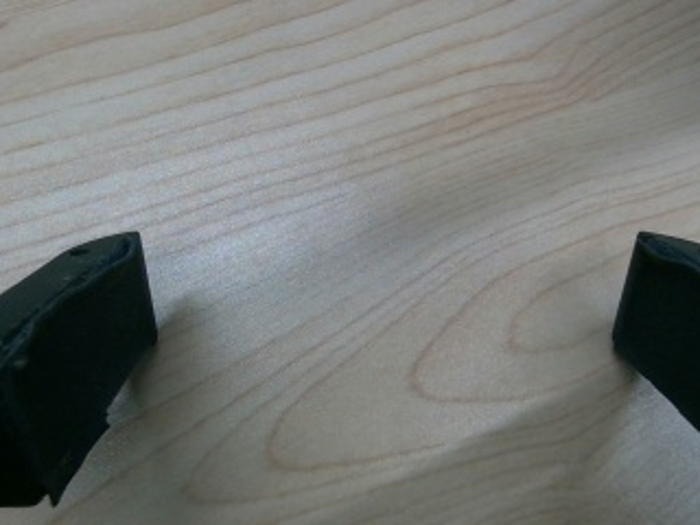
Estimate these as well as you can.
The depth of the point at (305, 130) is 0.121 meters.
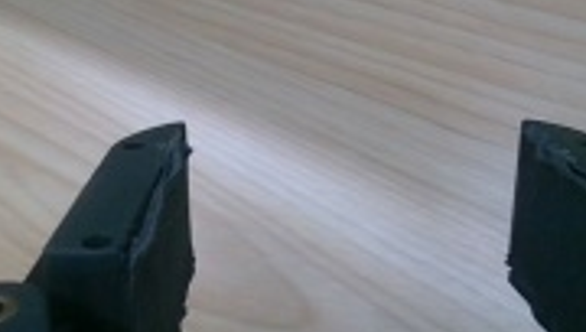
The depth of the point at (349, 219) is 0.161 meters.
